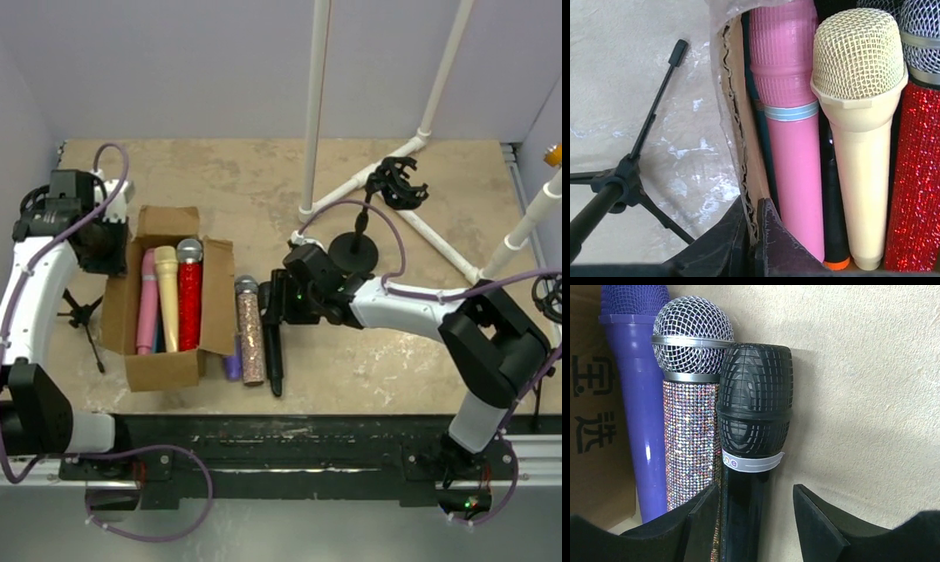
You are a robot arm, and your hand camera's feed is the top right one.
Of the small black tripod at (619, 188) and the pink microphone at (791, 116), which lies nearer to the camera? the pink microphone
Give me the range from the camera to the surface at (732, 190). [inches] Depth: 12.4 inches.
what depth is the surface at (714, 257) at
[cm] Close to 7.8 centimetres.
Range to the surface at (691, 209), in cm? 31.9 centimetres, roughly.
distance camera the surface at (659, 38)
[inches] The depth is 10.6 inches.
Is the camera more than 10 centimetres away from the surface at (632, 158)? yes
